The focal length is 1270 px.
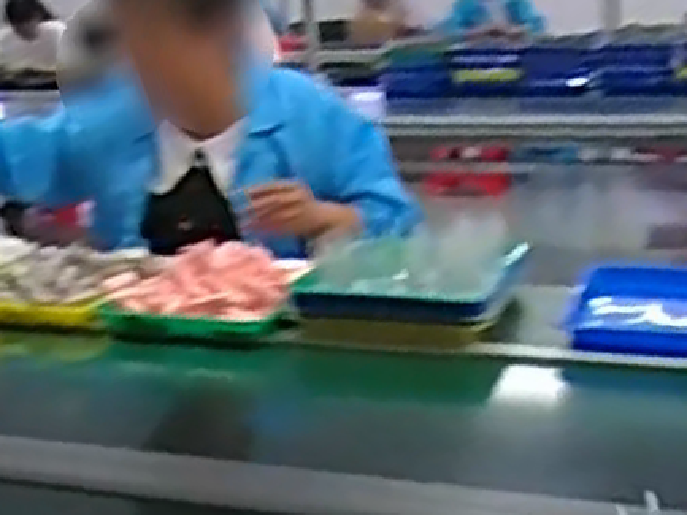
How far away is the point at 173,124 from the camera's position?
5.969ft

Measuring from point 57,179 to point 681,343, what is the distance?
39.35 inches

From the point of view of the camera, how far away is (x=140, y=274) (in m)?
1.641

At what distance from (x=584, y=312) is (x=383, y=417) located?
293 mm

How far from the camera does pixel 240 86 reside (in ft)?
5.861

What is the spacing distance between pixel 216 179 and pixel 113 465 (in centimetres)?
76.9

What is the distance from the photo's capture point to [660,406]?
4.811ft

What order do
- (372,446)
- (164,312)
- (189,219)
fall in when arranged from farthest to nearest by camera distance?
(189,219)
(372,446)
(164,312)

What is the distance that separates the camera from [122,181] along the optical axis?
1.857 m

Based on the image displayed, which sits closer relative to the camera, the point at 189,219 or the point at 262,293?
the point at 262,293

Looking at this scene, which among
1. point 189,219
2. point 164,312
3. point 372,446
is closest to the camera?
point 164,312

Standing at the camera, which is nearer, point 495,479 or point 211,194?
point 495,479

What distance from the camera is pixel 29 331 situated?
1581 mm

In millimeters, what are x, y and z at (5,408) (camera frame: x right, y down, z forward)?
(-523, 234, 1925)

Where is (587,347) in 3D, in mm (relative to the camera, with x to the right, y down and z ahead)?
(275, 103, 1471)

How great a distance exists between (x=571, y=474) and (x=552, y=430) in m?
0.060

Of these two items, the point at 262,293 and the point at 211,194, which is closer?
the point at 262,293

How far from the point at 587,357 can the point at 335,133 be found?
586 millimetres

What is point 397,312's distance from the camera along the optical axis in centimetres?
145.6

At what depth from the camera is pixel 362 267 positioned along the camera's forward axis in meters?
1.564

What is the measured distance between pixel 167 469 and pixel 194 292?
0.457 metres

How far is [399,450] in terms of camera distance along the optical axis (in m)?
1.712

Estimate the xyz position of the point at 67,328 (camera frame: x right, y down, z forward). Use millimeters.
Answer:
(-344, 89, 1561)
